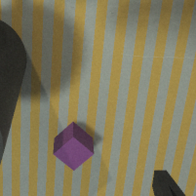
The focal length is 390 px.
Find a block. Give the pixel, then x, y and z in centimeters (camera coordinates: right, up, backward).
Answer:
(73,146), at (-1.9, -3.6, -29.5)

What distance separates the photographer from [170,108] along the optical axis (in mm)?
310

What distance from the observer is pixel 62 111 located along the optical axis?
30.6cm

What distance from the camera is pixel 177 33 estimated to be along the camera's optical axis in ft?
0.924

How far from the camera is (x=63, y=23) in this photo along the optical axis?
27.3cm

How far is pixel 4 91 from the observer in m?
0.206

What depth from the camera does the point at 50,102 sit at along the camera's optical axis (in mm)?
301
